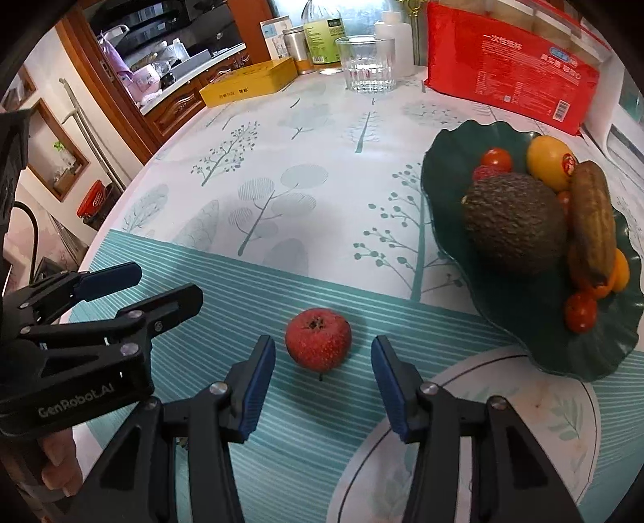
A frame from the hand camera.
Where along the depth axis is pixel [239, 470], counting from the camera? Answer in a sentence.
Pixel [239, 470] lies at roughly 11.0 centimetres from the camera.
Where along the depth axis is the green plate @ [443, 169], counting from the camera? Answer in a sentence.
The green plate @ [443, 169] lies at roughly 15.5 centimetres from the camera.
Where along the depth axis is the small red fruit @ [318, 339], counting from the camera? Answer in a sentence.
The small red fruit @ [318, 339] lies at roughly 11.3 centimetres from the camera.
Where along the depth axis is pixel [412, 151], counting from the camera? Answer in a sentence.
Pixel [412, 151] lies at roughly 19.9 centimetres from the camera.
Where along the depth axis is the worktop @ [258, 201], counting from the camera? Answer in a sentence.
The worktop @ [258, 201] lies at roughly 20.2 centimetres from the camera.
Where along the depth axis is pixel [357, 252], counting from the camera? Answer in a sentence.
Pixel [357, 252] lies at roughly 16.1 centimetres from the camera.
